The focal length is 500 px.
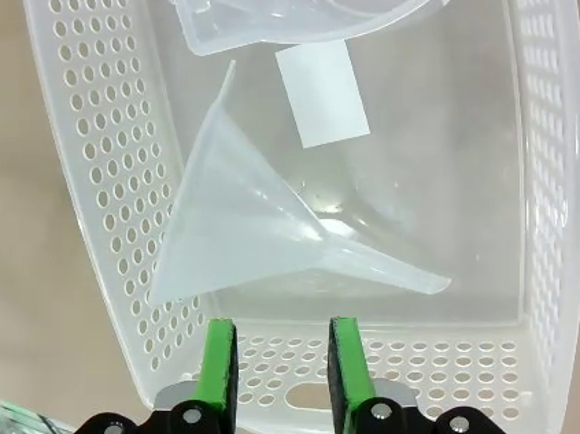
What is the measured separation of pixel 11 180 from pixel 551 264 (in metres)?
0.357

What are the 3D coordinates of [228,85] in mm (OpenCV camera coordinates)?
(-32, -70, 256)

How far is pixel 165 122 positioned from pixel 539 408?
24.2 cm

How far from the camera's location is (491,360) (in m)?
0.236

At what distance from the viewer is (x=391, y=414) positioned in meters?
0.102

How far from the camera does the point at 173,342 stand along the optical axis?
274 millimetres

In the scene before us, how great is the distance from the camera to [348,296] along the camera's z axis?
10.85 inches

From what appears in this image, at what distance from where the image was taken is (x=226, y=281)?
0.289 m

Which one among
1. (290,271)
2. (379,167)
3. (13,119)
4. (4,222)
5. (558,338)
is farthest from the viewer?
(4,222)

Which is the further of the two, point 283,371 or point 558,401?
point 283,371

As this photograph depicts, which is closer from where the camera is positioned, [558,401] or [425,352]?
[558,401]

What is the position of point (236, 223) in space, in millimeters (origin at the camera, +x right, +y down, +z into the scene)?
(-30, 4, 278)

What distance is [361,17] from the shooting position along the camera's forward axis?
8.73 inches

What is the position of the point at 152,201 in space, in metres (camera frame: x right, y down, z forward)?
(-0.075, -0.008, 0.263)

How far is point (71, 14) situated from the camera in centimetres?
20.7

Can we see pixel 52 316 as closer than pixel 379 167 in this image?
No

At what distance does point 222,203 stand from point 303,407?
0.121 metres

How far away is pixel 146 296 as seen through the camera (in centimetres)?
25.6

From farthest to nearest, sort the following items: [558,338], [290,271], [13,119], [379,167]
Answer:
[13,119], [290,271], [379,167], [558,338]

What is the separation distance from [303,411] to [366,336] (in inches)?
2.54

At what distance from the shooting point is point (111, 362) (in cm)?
36.6

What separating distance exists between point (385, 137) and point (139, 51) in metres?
0.139

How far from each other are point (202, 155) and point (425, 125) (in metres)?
0.123
